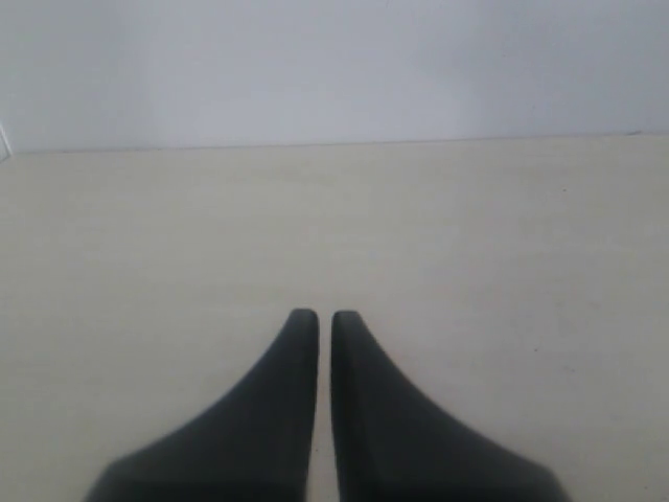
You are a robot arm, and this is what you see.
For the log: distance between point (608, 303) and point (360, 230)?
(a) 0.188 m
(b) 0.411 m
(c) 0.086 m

a

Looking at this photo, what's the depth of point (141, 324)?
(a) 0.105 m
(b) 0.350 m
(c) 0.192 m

b

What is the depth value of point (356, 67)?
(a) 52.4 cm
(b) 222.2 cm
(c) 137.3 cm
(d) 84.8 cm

a

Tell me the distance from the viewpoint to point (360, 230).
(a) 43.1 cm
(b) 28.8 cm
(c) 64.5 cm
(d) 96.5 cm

a

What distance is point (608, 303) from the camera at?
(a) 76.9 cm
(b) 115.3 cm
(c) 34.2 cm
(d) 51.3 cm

c

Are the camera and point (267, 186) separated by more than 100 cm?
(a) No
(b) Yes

a

